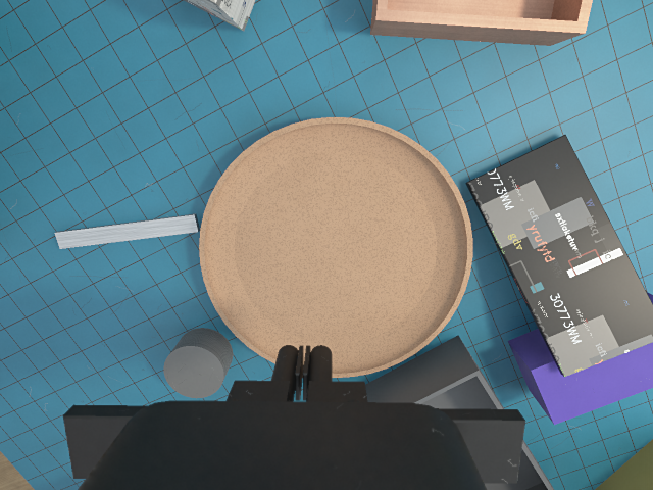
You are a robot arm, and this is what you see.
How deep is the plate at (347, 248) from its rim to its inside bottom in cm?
1.0
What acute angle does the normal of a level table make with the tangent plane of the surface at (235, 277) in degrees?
76
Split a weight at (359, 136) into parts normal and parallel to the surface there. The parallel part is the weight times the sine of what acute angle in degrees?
26
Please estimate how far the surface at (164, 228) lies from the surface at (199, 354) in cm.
7.9
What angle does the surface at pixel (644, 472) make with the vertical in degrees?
0
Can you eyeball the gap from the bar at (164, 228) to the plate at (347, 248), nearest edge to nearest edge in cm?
0.8
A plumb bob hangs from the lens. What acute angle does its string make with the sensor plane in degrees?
73
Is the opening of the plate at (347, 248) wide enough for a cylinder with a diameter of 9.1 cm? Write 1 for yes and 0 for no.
1
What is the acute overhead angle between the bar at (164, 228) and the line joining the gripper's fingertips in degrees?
8
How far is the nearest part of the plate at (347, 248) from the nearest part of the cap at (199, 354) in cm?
1.4
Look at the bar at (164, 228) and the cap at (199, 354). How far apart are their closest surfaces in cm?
6.5
